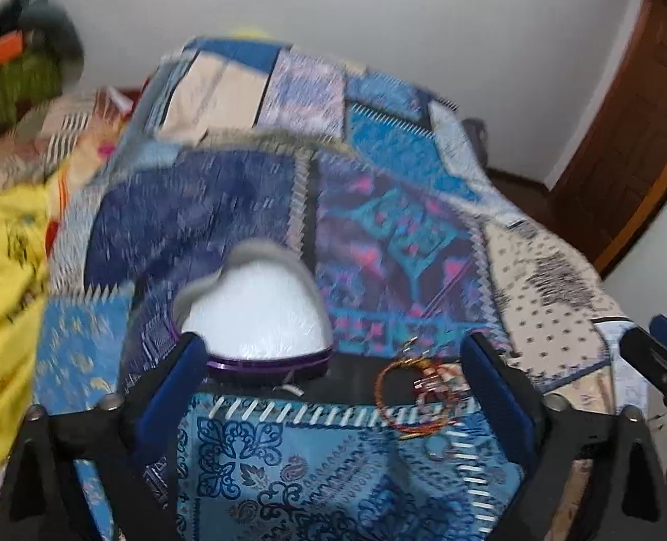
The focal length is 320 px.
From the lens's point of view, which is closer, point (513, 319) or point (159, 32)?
point (513, 319)

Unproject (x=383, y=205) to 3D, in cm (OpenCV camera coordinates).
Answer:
(5.1, -6.6, 31.6)

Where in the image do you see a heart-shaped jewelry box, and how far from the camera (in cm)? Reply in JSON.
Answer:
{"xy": [255, 318], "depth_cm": 19.6}

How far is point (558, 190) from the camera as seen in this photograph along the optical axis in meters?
1.750

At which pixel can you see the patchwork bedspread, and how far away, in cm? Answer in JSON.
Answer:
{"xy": [384, 235], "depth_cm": 29.5}

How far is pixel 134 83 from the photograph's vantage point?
110.9 cm

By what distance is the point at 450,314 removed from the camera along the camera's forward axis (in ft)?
0.927

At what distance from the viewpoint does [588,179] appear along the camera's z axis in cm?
147.6

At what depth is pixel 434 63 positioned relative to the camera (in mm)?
1233

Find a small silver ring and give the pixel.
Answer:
(441, 452)

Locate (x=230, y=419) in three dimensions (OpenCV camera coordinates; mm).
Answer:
(-60, 89, 166)

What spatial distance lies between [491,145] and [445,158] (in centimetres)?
130.5

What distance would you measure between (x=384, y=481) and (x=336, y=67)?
804 millimetres

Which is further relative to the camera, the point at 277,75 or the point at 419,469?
the point at 277,75

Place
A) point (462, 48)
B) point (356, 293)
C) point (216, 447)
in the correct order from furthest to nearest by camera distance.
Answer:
point (462, 48), point (356, 293), point (216, 447)

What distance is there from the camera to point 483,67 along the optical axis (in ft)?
4.084

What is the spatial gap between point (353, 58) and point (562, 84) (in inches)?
51.25

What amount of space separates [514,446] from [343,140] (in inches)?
22.83

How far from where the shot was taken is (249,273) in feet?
0.711

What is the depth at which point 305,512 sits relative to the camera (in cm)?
13.9
